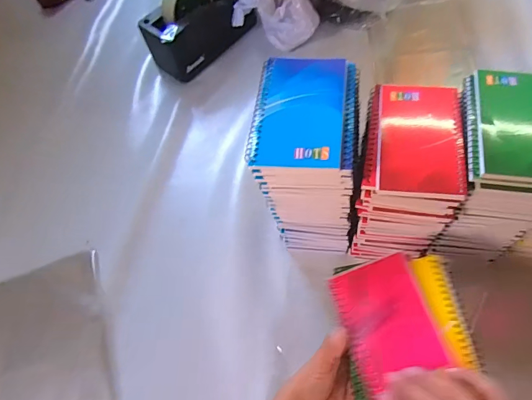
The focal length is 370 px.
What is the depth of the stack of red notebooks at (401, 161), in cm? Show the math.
Edge pixels: (423, 86), (405, 252)
Real size ~ 19.8 cm
Size in the image = sqrt((423 - 405)**2 + (252 - 86)**2) = 167 px
Depth = focal length * real size / size in the image = 370 * 19.8 / 167 = 43.9 cm
